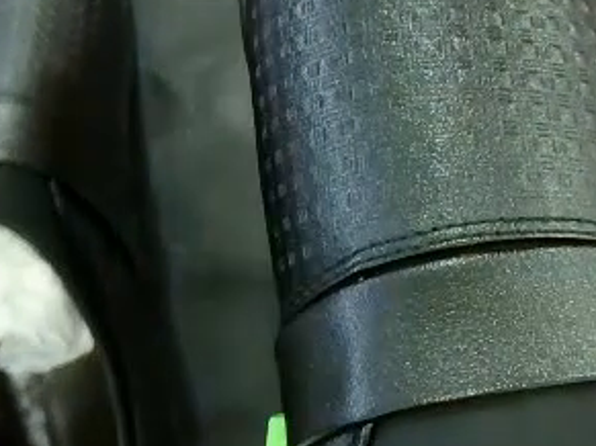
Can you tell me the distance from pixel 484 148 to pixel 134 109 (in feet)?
0.57

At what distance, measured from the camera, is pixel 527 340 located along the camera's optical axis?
0.09 meters

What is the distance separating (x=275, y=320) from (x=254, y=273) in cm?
1.9

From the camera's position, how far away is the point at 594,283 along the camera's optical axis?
9.8 centimetres

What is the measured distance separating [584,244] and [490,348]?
0.070 ft

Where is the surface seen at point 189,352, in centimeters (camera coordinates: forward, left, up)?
(27.3, 4.1, -4.8)

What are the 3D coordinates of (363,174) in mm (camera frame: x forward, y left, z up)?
(109, -10, 7)

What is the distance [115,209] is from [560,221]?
0.475 feet

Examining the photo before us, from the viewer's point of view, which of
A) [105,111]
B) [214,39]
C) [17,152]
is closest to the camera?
[17,152]

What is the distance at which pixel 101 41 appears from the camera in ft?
0.77

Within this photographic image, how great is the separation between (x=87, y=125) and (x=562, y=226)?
6.02 inches

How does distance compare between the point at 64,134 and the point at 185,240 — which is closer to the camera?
the point at 64,134

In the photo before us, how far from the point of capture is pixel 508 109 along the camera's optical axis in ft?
0.35

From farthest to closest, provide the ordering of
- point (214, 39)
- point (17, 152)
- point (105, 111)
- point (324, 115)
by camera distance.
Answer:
point (214, 39) → point (105, 111) → point (17, 152) → point (324, 115)

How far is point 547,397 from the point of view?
0.09 metres

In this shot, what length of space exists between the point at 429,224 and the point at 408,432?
0.095 feet

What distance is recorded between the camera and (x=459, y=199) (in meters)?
0.10

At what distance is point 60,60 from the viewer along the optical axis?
0.21m

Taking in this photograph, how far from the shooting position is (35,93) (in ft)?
0.67

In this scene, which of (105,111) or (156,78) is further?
(156,78)

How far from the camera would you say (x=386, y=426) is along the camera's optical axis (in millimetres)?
98

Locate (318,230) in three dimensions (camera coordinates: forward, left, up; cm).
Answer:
(11.2, -0.3, -0.1)

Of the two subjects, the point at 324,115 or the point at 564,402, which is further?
the point at 324,115
